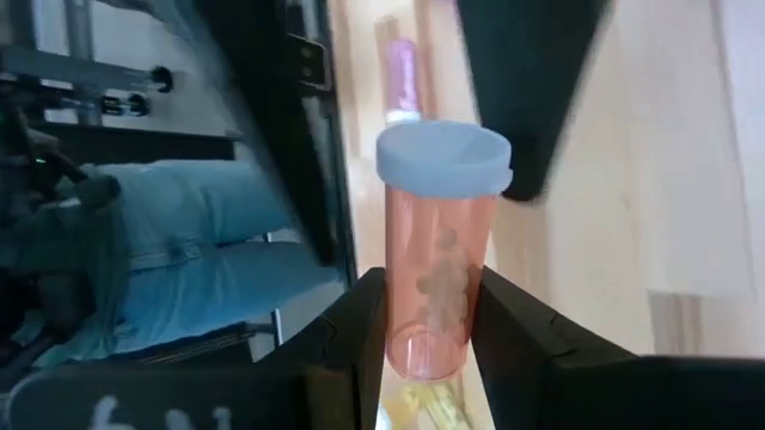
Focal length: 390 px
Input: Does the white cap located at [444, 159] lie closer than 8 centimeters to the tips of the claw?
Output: yep
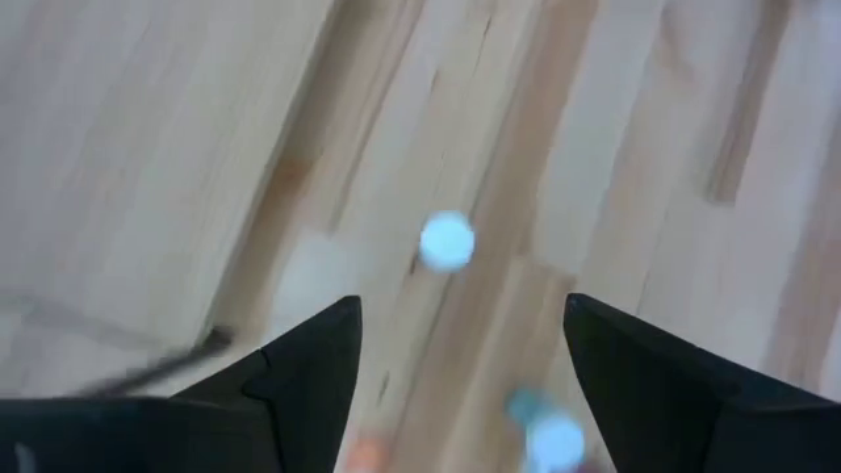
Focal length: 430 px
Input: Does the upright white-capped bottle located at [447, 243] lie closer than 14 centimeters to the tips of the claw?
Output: yep
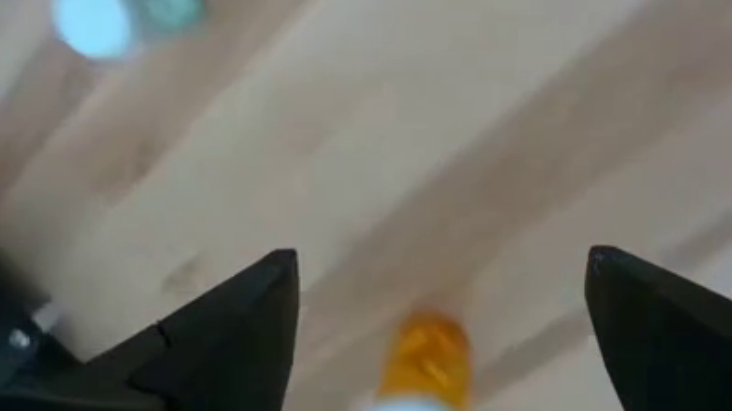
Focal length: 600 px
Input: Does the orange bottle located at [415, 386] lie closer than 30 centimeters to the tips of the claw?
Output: yep
